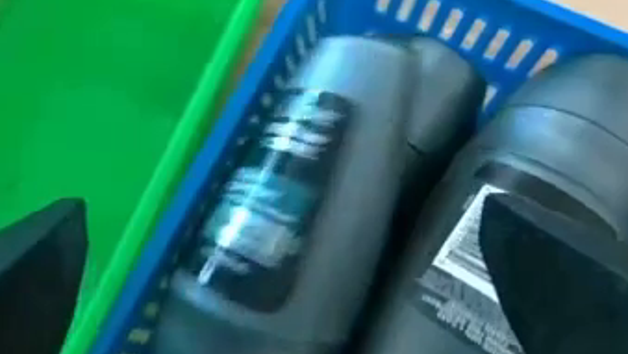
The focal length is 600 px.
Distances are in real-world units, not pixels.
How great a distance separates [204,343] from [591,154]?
9.5 centimetres

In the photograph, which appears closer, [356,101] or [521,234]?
[521,234]

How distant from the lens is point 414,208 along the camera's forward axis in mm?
147

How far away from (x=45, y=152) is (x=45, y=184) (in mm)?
11

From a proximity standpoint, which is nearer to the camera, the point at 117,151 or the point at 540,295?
the point at 540,295

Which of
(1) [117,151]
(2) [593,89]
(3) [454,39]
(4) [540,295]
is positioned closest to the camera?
(4) [540,295]

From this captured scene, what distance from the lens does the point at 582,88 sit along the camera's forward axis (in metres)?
0.15

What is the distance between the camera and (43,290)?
0.08m

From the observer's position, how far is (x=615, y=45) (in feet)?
0.53

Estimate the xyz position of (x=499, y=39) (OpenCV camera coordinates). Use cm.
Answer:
(5.3, -4.0, 17.9)

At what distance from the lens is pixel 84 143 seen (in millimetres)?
203

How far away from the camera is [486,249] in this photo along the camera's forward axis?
11.2cm

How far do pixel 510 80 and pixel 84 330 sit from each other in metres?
0.14

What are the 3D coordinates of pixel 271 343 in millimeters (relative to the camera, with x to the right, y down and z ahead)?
(-9, 34, 126)

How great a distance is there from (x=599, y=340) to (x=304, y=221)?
6.1cm

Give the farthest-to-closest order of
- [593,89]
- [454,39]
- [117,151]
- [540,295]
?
[117,151] > [454,39] > [593,89] > [540,295]

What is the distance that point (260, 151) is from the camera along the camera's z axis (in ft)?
0.47

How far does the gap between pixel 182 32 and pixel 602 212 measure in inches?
5.81

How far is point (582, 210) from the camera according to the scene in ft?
0.45

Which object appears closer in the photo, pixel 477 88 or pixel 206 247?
pixel 206 247

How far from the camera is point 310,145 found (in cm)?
13.7

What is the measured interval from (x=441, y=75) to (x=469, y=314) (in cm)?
6.4

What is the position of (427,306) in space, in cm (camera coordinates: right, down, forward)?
(2.3, 2.7, 13.2)
